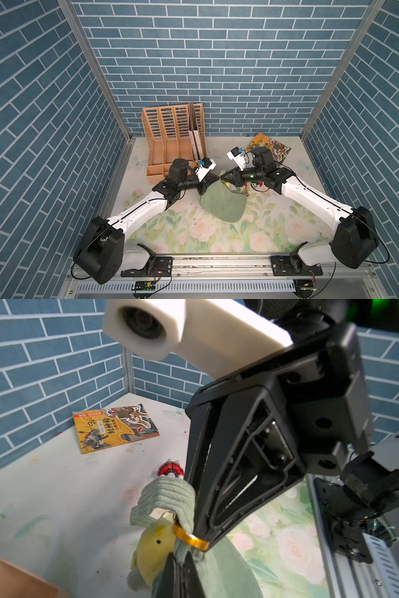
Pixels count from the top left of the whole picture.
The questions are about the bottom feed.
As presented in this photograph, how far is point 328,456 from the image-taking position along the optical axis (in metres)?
0.09

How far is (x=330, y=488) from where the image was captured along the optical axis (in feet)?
1.57

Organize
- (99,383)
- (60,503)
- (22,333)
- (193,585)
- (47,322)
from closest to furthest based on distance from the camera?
(193,585), (60,503), (22,333), (47,322), (99,383)

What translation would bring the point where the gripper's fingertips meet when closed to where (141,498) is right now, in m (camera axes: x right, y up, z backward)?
(-0.024, 0.028, -0.004)

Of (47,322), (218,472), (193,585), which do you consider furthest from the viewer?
(47,322)

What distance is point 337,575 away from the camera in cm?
32.3

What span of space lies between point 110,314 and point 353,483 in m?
0.46

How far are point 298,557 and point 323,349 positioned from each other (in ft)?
1.21

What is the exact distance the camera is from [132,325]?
7.3 centimetres

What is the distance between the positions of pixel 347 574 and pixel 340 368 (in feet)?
1.35

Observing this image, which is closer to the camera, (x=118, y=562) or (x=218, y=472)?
(x=218, y=472)

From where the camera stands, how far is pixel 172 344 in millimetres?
75

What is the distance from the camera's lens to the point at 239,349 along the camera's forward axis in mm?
96

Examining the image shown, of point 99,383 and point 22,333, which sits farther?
point 99,383

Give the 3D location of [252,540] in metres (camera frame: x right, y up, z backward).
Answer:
(0.102, -0.171, -0.335)

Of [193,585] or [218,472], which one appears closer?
[193,585]

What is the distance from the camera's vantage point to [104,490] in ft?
1.13

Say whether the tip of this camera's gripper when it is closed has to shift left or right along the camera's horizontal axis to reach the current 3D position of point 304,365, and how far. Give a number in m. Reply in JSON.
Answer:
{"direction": "right", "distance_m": 0.056}

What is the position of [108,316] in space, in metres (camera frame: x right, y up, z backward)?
(-0.038, 0.051, -0.069)

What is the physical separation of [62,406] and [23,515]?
32.2 cm

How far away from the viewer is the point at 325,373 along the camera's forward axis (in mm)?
82

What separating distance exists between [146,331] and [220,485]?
0.08 metres

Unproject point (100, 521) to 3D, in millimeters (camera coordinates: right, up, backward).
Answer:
(-191, -132, -296)

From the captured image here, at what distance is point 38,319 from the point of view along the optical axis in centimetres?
37.1

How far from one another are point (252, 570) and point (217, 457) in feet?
0.96

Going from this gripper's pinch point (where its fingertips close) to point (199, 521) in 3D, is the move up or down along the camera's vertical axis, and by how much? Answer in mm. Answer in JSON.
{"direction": "up", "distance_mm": 21}

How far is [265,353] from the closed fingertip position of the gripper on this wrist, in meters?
0.11
